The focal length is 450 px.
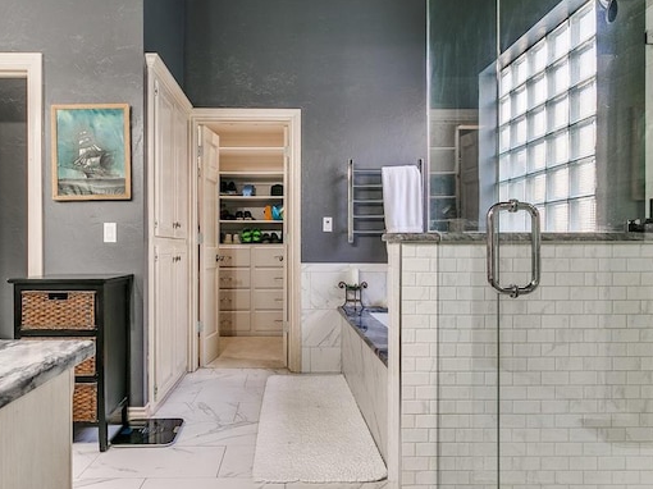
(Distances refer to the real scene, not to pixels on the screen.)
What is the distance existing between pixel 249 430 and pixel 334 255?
1.58m

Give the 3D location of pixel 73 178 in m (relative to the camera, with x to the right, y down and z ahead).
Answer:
(-1.42, -0.37, 2.45)

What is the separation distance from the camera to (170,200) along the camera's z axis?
297 cm

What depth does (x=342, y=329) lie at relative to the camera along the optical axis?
3.44 meters

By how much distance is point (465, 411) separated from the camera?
1.62 metres

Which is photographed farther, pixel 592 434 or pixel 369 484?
pixel 369 484

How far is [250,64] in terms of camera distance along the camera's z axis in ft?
11.5

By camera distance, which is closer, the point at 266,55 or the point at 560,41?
the point at 560,41

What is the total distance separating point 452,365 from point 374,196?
2.13m

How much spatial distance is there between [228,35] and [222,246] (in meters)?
2.10

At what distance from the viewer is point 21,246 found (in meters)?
2.91

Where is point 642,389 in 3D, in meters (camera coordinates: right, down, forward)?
(1.06, 0.49, 1.60)

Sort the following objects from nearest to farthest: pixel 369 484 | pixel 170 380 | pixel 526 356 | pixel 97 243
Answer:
pixel 526 356 → pixel 369 484 → pixel 97 243 → pixel 170 380

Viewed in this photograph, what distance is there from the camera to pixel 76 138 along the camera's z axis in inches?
96.2

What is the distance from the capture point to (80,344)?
848 mm

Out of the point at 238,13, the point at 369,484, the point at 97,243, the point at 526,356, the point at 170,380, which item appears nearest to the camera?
the point at 526,356

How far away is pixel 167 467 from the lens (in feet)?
6.45

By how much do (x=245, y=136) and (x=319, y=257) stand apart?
224 centimetres

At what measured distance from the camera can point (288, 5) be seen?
354 cm

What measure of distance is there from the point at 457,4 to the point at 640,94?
0.88 m

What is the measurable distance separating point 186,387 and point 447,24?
2.72 metres

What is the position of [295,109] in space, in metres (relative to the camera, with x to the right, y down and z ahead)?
(-0.25, -1.06, 3.53)
